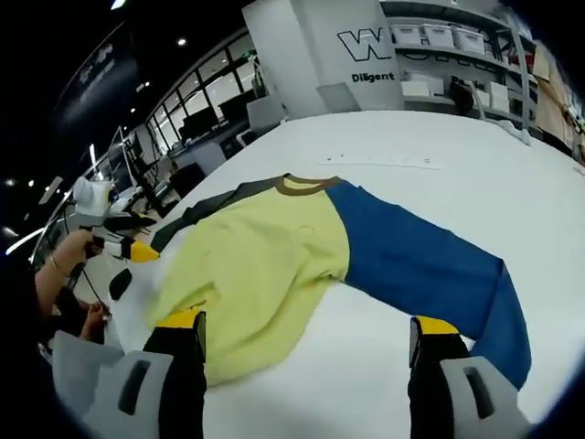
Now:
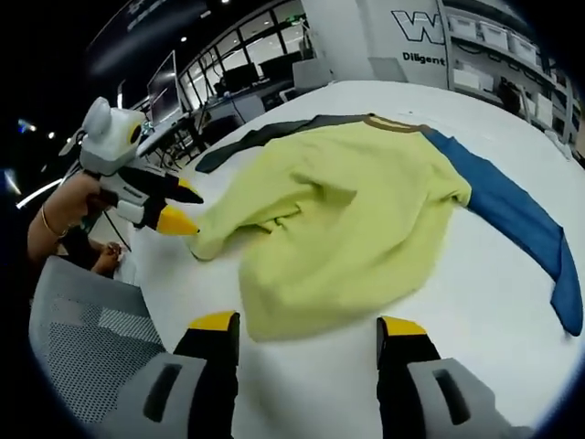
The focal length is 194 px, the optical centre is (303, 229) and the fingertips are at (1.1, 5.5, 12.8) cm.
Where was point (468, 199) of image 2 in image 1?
[345, 274]
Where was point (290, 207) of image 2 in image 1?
[199, 297]
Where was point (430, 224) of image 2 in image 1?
[296, 308]
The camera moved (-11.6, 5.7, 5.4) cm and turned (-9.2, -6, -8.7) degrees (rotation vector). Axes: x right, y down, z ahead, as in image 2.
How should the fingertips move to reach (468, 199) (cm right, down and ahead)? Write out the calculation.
Match in image 1: (345, 274)
Lens distortion: too large to triangulate
Depth by eye: about 14.6 cm
Right of the camera: about 17.3 cm
Down from the camera: about -3.1 cm
Offset = (right, down, depth) - fingertips = (17.3, -3.1, 14.6) - (1.1, 5.5, 12.8) = (16.2, -8.6, 1.8) cm
Is that point where the fingertips would close? no
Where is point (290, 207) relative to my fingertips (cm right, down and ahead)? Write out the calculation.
Match in image 1: (199, 297)
Lens distortion: too large to triangulate
Depth by eye: about 20.0 cm
Right of the camera = (x - centre x) * depth / focal length = (290 - 303) * 20.0 / 194 = -1.3 cm
Down from the camera = (y - centre y) * depth / focal length = (207 - 229) * 20.0 / 194 = -2.3 cm
Offset = (right, down, depth) - fingertips = (-1.3, -2.3, 20.0) - (1.1, 5.5, 12.8) = (-2.4, -7.8, 7.2) cm
Is that point where the fingertips would close? no
